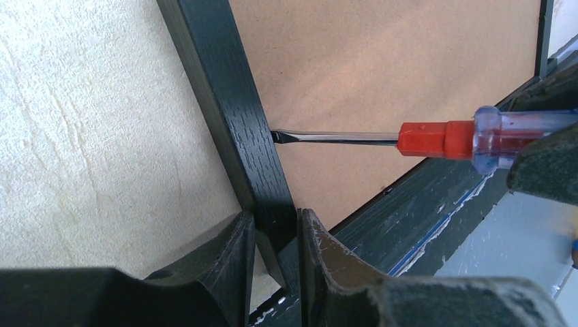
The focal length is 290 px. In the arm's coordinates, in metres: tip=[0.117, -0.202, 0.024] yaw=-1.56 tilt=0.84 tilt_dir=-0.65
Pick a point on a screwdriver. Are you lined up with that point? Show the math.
Screwdriver: pixel (487, 139)
Where the gripper would land, going straight down: (278, 215)
Offset right in the picture ≈ 0.017 m
Offset up in the picture ≈ 0.046 m
Picture right, in the arm's axes = (cos(yaw), sin(yaw)) = (cos(-1.56), sin(-1.56)) = (0.011, -1.000)
Picture up, in the arm's axes = (-sin(yaw), cos(yaw)) = (1.000, 0.011)
Move = offset right × picture right + offset up × picture up = 0.017 × (0.011, -1.000) + 0.046 × (1.000, 0.011) = (0.046, -0.016) m
New position = tip + move = (0.117, -0.202) + (0.046, -0.016) = (0.163, -0.218) m
Length of the move = √(0.046² + (-0.016)²) = 0.049 m
Lined up (within 0.02 m)? 0.049 ≥ 0.02, so no
